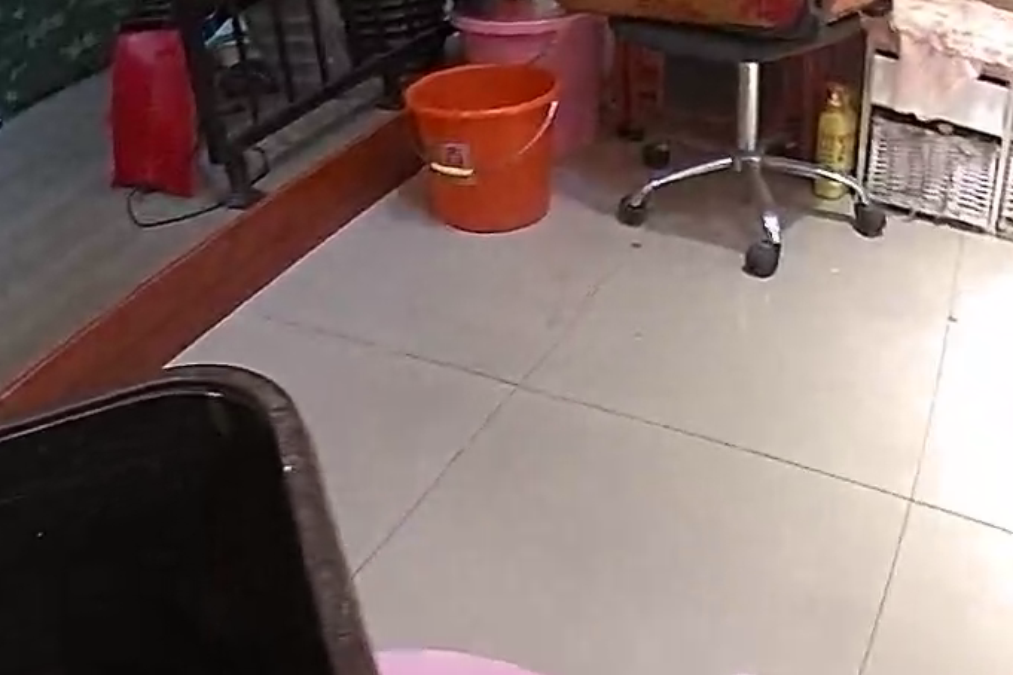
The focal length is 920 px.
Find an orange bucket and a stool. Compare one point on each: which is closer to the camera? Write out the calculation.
Orange bucket: at (485, 125), depth ≈ 152.5 cm
Stool: at (699, 43), depth ≈ 127.7 cm
Comparison: 127.7 < 152.5
Closer to the camera: stool
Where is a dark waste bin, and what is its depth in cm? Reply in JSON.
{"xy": [139, 547], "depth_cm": 43.9}
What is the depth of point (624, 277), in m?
1.51
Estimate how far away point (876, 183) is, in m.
1.56
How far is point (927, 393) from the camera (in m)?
1.18
